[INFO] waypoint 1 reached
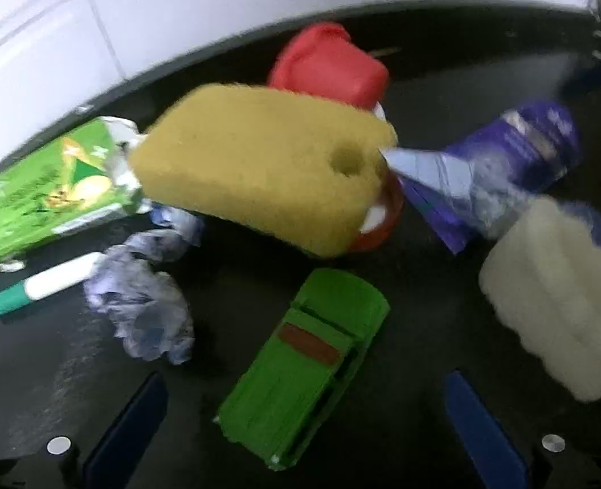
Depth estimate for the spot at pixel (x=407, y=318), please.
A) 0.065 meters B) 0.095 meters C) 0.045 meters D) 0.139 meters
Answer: D
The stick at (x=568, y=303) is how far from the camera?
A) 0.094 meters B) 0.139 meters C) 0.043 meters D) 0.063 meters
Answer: A
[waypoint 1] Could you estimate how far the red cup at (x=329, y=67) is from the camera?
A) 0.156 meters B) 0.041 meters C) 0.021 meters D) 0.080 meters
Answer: A
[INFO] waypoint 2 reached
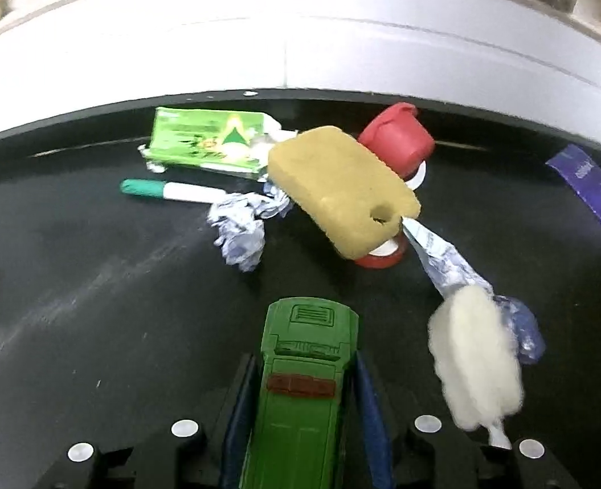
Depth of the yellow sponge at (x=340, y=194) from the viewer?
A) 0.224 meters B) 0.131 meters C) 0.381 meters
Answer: A
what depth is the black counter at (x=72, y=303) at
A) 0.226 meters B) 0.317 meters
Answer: A
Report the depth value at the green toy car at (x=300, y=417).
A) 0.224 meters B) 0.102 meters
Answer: B
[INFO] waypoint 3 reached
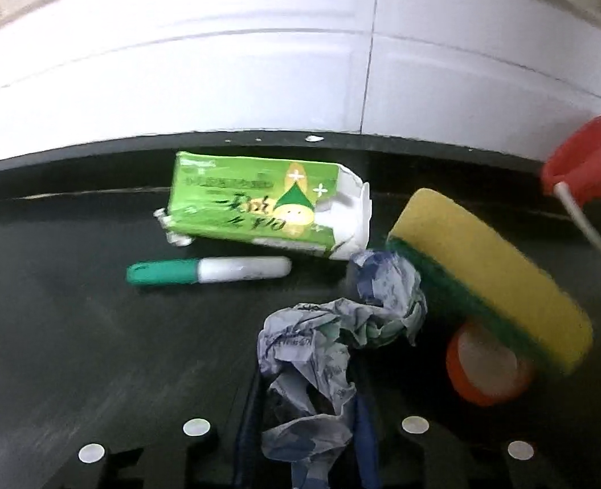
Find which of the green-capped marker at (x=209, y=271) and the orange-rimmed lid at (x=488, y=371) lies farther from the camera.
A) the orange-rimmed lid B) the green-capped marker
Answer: B
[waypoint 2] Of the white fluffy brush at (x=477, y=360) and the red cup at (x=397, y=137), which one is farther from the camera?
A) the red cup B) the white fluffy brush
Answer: A
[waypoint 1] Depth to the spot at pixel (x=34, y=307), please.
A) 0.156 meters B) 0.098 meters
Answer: A
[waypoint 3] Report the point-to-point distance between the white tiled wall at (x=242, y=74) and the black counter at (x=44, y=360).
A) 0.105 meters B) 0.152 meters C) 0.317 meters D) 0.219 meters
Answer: D
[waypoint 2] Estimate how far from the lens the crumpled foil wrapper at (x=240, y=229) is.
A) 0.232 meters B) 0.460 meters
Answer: A
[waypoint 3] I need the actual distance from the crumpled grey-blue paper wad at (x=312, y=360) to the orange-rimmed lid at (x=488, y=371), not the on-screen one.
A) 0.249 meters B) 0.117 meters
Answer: B
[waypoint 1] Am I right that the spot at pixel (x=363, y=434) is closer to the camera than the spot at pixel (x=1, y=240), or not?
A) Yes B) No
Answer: A
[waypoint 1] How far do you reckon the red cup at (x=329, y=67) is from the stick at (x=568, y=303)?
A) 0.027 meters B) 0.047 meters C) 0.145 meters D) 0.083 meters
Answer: C
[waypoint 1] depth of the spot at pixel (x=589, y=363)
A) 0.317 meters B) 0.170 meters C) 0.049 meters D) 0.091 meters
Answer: D
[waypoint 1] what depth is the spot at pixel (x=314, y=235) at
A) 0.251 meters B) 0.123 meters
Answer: B
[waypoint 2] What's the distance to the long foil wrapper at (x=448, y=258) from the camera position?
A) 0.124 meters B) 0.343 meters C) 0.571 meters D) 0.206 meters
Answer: D
